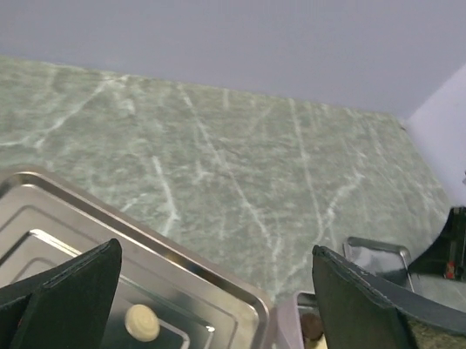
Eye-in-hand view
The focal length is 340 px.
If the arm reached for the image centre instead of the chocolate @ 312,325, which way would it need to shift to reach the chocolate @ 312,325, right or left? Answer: right
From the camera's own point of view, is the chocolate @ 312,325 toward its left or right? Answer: right
